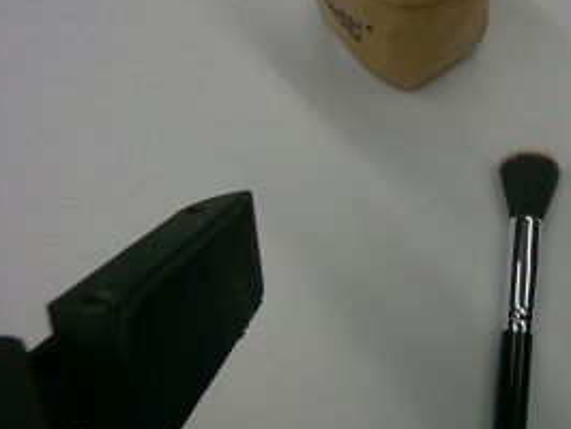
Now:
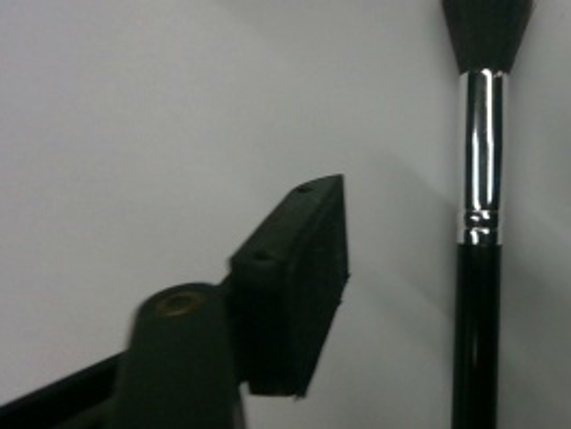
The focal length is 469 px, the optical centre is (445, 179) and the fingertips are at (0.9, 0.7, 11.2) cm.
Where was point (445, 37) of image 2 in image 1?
[501, 195]
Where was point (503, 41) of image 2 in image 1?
[541, 199]
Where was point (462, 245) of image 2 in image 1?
[505, 331]
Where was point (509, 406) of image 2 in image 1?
out of view
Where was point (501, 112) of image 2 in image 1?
[537, 245]
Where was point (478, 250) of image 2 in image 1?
[516, 336]
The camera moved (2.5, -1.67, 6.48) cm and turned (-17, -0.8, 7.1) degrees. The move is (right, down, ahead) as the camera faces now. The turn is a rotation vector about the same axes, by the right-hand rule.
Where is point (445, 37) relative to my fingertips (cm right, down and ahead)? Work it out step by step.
In image 1: (501, 195)
Lens distortion: small
Without the rotation = (501, 195) rotated by (17, 0.8, -7.1) degrees = (503, 45)
Shift in x = 503 - 445 = 58 px
Pixels from centre = 503 - 445 = 58 px
Depth = (focal length × move right - pixels from centre × move ahead) / shift = (469 × 2.5 - 58 × 6.48) / 58 = (1172.5 - 375.84) / 58 = 796.66 / 58 = 13.7 cm
Right of the camera = (x - centre x) × depth / focal length = (445 - 445) × 13.7 / 469 = 0.0 cm
Down from the camera = (y - centre y) × depth / focal length = (37 - 179) × 13.7 / 469 = -4.1 cm
Offset = (right, down, depth) - fingertips = (0.0, -4.1, 13.7) - (0.9, 0.7, 11.2) = (-0.9, -4.8, 2.5) cm
Between the fingers? no
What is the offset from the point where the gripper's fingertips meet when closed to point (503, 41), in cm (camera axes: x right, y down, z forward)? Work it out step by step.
In image 1: (541, 199)
Lens distortion: small
Without the rotation = (541, 199) rotated by (17, 0.8, -7.1) degrees = (544, 44)
Shift in x = 544 - 503 = 41 px
Pixels from centre = 544 - 445 = 99 px
Depth = (focal length × move right - pixels from centre × move ahead) / shift = (469 × 2.5 - 99 × 6.48) / 41 = (1172.5 - 641.52) / 41 = 530.98 / 41 = 13.0 cm
Right of the camera = (x - centre x) × depth / focal length = (503 - 445) × 13.0 / 469 = 1.6 cm
Down from the camera = (y - centre y) × depth / focal length = (41 - 179) × 13.0 / 469 = -3.8 cm
Offset = (right, down, depth) - fingertips = (1.6, -3.8, 13.0) - (0.9, 0.7, 11.2) = (0.7, -4.5, 1.8) cm
Between the fingers? no
